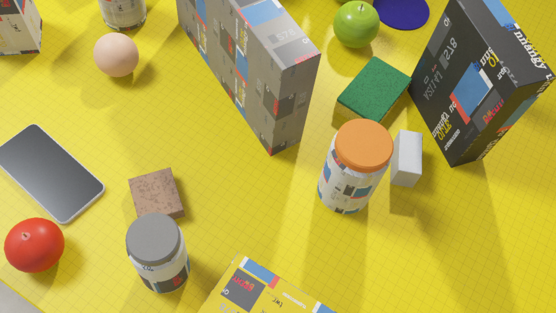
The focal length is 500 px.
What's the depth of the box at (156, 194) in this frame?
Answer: Close to 0.669 m.
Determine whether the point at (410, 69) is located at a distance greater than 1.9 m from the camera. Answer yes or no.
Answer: No
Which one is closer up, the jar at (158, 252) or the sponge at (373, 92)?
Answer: The jar is closest.
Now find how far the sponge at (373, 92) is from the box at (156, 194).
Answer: Around 0.359 m.
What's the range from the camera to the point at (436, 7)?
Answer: 0.919 m from the camera.
